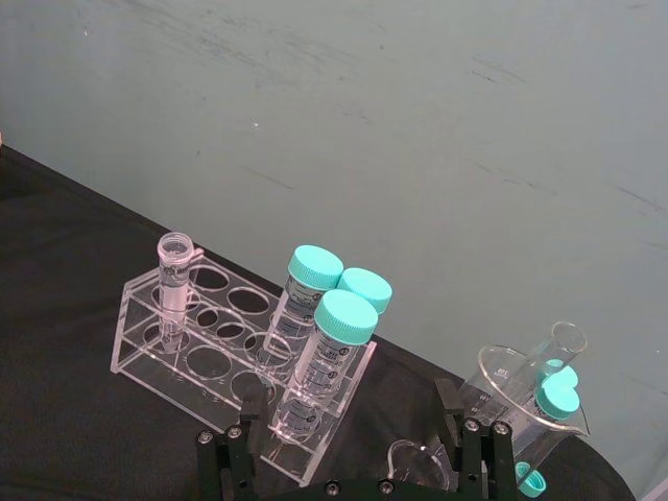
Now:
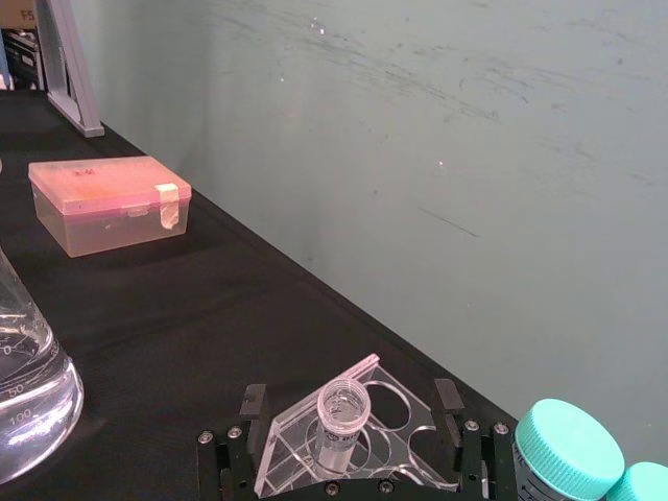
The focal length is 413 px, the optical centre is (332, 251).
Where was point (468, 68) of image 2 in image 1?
[271, 40]
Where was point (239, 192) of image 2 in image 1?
[45, 155]
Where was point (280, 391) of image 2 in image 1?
hidden
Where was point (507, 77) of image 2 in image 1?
[304, 51]
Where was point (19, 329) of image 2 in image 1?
out of view
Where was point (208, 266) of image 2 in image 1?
[33, 211]
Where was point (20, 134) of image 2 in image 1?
out of view
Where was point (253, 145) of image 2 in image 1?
[57, 103]
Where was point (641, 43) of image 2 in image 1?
[392, 34]
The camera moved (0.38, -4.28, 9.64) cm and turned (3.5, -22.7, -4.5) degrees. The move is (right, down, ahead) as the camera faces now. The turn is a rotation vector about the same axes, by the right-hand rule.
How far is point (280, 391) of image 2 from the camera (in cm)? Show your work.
Same point in image 1: hidden, so can't triangulate
Estimated depth ≈ 28.8 cm
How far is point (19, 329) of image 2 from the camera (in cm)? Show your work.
Same point in image 1: out of view, so can't triangulate
Estimated depth ≈ 18.6 cm
